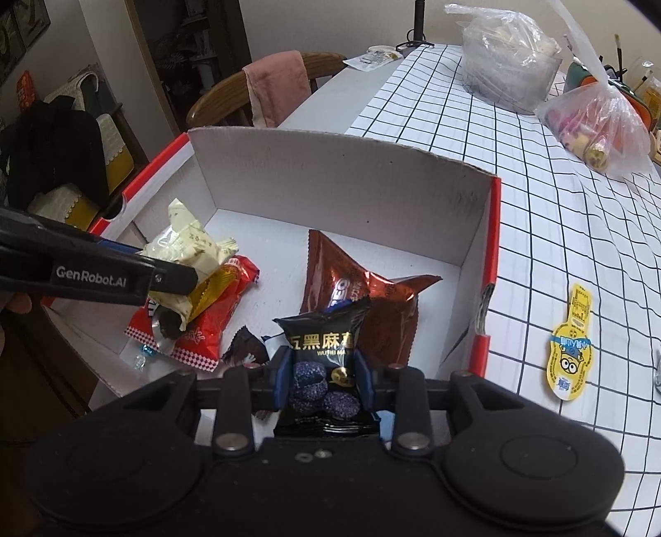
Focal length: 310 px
Q: how much further back is point (410,145) compared to point (243,149)
[cm]
A: 12.7
Q: How far is point (431,305) from me, looking through this camera? [cm]
A: 24.8
Q: How much more distant than point (494,120) is point (269,77)? [cm]
A: 17.3
Q: Tell me the distance from the viewpoint to point (427,260). [cm]
A: 27.3
Q: What is the true 3D distance from point (269,77) to point (144,153)? [cm]
A: 134.5
Q: What's the range from the camera to point (144,153)? [cm]
A: 149.5
